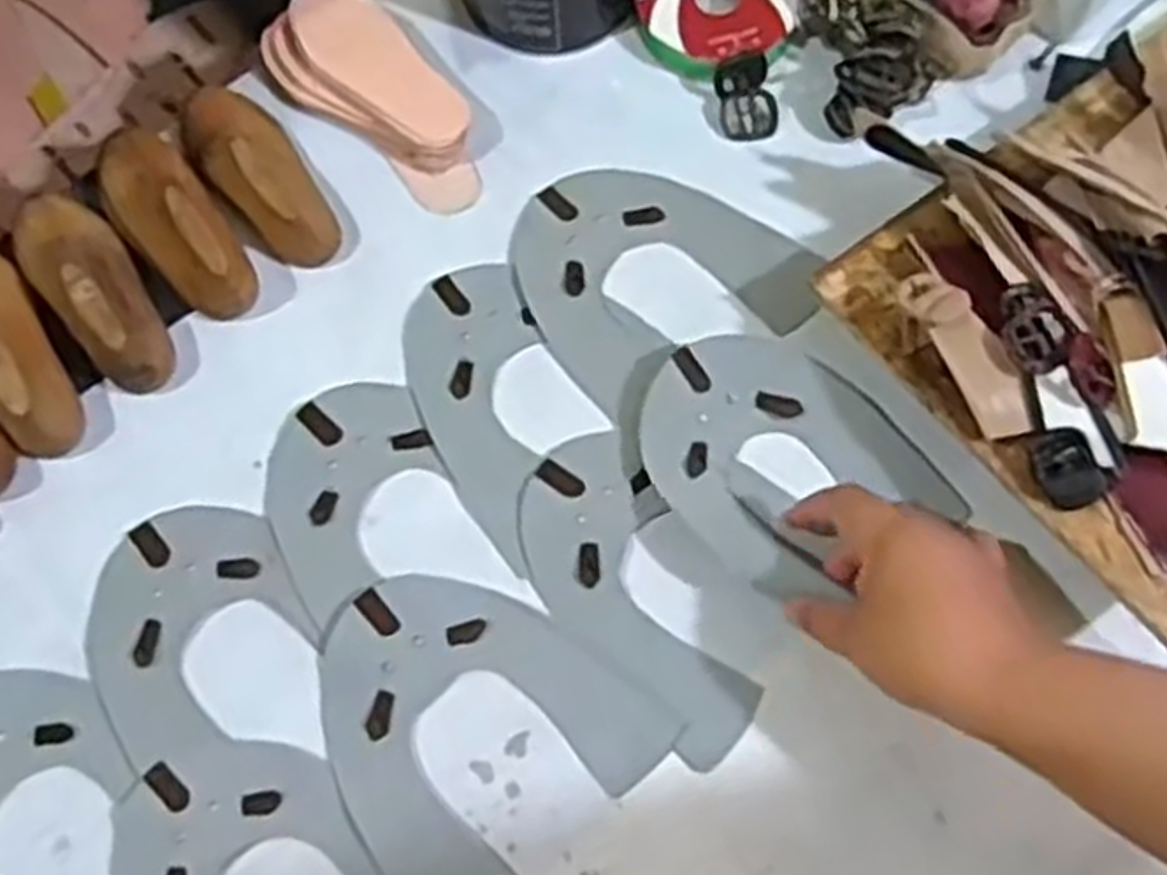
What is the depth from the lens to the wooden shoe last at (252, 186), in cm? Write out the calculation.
Opposite edges: (192, 95), (333, 259)
Physical size across the view ~ 12.2 cm
Size in the image = sqrt((333 - 192)**2 + (259 - 95)**2) = 216 px
Focal length ~ 1230 px
Depth = focal length * physical size / size in the image = 1230 * 12.2 / 216 = 69.5 cm
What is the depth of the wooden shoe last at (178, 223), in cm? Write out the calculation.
Opposite edges: (110, 137), (241, 316)
Physical size across the view ~ 12.2 cm
Size in the image = sqrt((241 - 110)**2 + (316 - 137)**2) = 222 px
Depth = focal length * physical size / size in the image = 1230 * 12.2 / 222 = 67.6 cm
